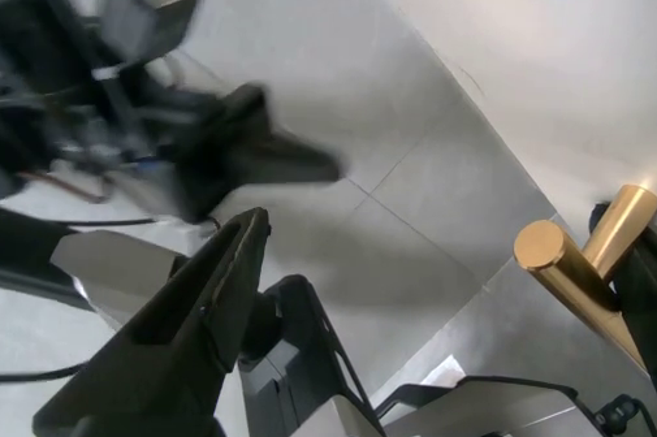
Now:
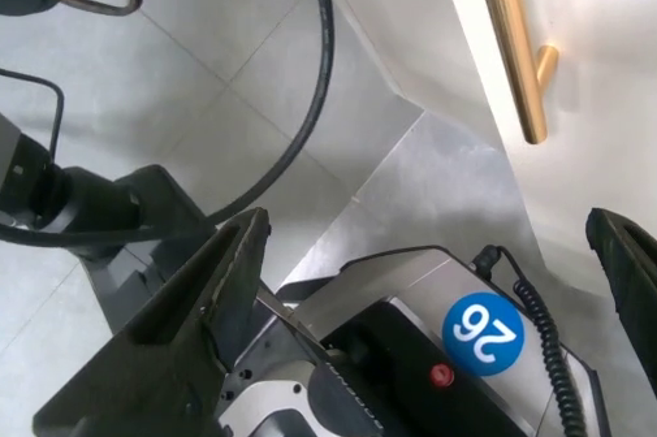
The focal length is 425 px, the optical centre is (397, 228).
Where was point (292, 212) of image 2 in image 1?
[420, 300]
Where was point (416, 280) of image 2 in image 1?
[535, 421]
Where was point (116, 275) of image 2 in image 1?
[257, 385]
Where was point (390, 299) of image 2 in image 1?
[504, 435]
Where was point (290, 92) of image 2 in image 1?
[426, 197]
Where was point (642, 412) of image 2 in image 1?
out of view
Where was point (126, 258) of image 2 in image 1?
[267, 365]
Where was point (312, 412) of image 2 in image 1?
out of view
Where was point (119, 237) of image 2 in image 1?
[262, 354]
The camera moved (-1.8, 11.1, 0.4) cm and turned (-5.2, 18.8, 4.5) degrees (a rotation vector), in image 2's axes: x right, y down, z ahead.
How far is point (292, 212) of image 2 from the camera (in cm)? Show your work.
In image 1: (420, 300)
Lens distortion: small
With the camera's turn undone = (420, 300) rotated by (5.2, -18.8, -4.5) degrees = (282, 266)
Parallax in y = 266 − 212 = 54 px
Pixels from centre = 266 − 228 = 38 px
Depth = (focal length × move down − pixels from centre × move ahead) / parallax = (425 × 11.1 − 38 × 0.4) / 54 = (4717.5 − 15.2) / 54 = 4702.3 / 54 = 87.1 cm
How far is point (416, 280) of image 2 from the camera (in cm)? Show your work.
In image 1: (535, 421)
Lens distortion: small
With the camera's turn undone = (535, 421) rotated by (5.2, -18.8, -4.5) degrees = (401, 362)
Parallax in y = 362 − 280 = 82 px
Pixels from centre = 362 − 228 = 134 px
Depth = (focal length × move down − pixels from centre × move ahead) / parallax = (425 × 11.1 − 134 × 0.4) / 82 = (4717.5 − 53.6) / 82 = 4663.9 / 82 = 56.9 cm
